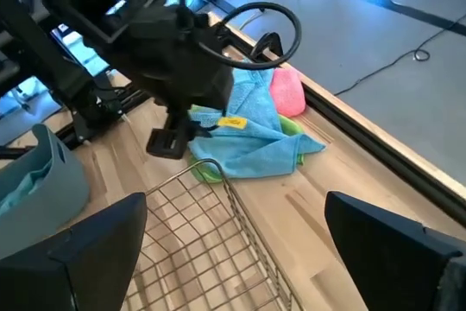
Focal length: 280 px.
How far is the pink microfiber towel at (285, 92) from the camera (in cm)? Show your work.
Physical size ≈ 5.6 cm
Opposite edges: (271, 96), (302, 88)
Size in pixels = √((302 - 271)² + (96 - 88)²) = 32 px
Distance = focal length × physical size / size in pixels = 280 × 5.6 / 32 = 49.0 cm
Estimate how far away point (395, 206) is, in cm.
36.8
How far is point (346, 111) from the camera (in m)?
0.453
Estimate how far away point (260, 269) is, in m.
0.382
